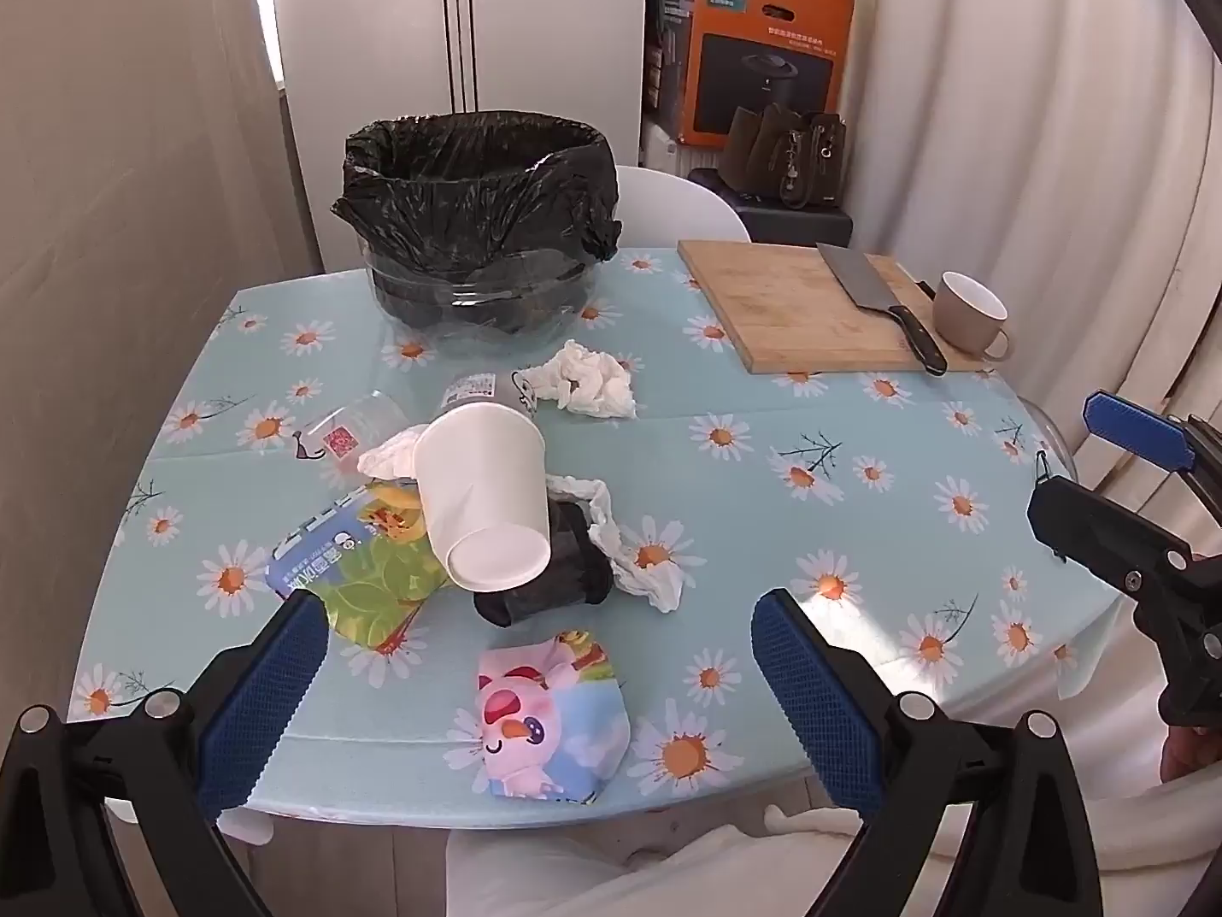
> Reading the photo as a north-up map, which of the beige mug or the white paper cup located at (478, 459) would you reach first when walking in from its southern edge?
the white paper cup
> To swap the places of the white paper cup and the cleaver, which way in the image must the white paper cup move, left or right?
right
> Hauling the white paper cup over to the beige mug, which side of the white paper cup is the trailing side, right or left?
left
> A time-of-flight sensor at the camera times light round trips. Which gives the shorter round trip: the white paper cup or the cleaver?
the white paper cup
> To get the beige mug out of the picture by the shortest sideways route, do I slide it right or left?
right
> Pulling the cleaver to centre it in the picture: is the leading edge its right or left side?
left
